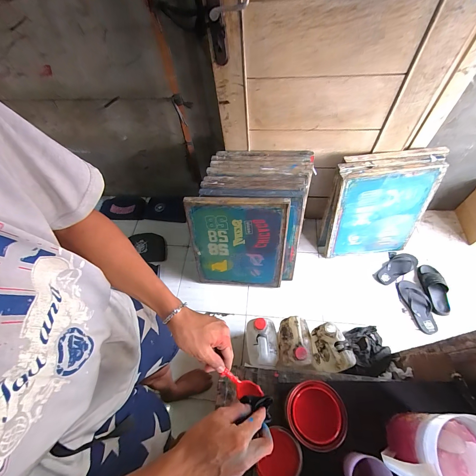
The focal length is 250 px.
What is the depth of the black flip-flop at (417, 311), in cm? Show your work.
Opposite edges: (401, 280), (434, 333)
True size ≈ 32.1 cm
Apparent size = sqrt((434 - 401)^2 + (333 - 280)^2) = 62 px
Distance from the camera = focal length * true size / apparent size = 250 * 32.1 / 62 = 129.4 cm
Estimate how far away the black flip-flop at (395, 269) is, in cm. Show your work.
Opposite edges: (374, 278), (413, 255)
True size ≈ 25.3 cm
Apparent size = sqrt((413 - 374)^2 + (278 - 255)^2) = 45 px
Distance from the camera = focal length * true size / apparent size = 250 * 25.3 / 45 = 140.6 cm
